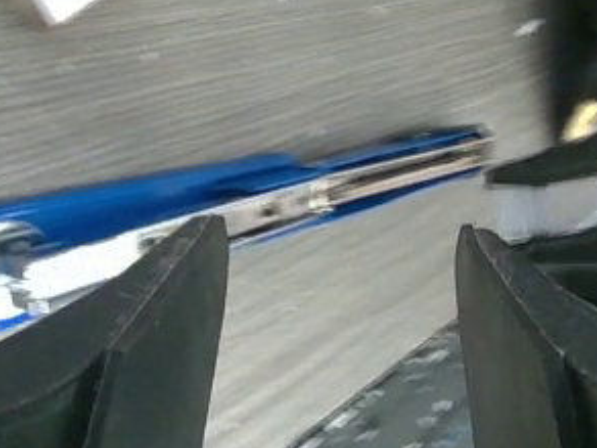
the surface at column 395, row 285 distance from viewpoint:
41.0 centimeters
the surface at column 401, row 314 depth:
41.4 centimeters
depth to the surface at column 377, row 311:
39.8 centimeters
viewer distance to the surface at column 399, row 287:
41.1 centimeters
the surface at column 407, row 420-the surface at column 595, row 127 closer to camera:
the surface at column 407, row 420
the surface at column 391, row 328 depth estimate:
40.8 centimeters
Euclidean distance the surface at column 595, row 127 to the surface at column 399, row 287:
25.2 centimeters
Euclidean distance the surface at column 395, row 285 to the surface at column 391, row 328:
2.1 centimeters
